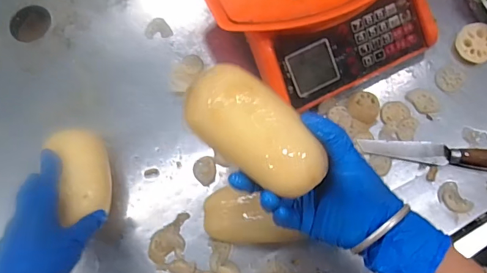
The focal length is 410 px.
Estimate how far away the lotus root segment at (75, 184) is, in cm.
46.7
